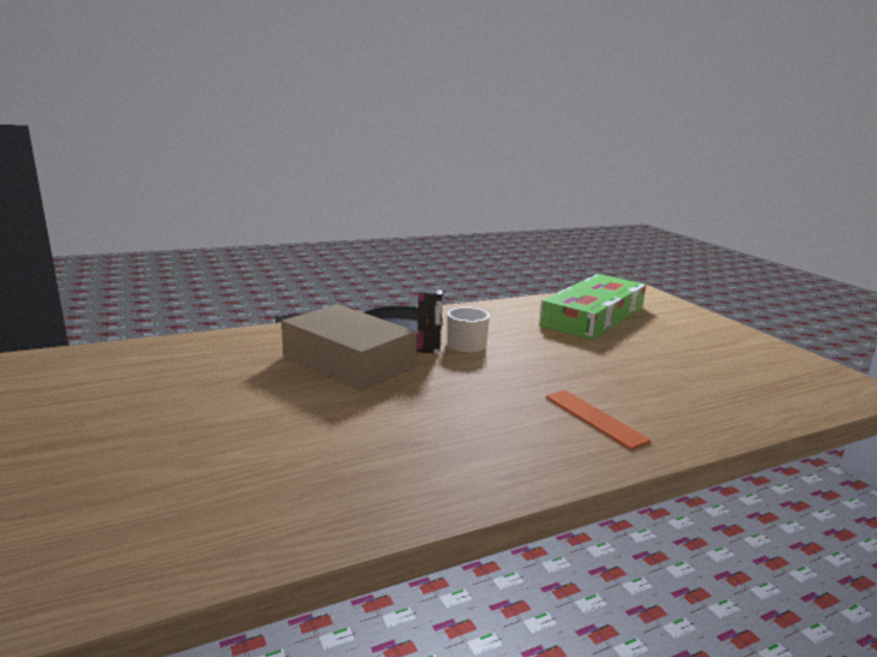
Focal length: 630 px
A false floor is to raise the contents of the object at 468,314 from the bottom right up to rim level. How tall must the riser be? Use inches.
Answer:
1.6 inches
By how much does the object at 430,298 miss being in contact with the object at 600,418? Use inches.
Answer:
6.5 inches
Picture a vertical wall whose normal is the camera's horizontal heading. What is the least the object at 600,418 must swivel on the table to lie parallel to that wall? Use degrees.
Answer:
58 deg
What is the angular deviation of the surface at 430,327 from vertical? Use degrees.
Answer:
0 deg
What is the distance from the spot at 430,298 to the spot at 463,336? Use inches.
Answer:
2.8 inches
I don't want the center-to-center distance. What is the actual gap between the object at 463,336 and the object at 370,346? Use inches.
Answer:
3.0 inches
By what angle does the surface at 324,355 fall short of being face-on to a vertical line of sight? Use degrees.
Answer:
90 deg
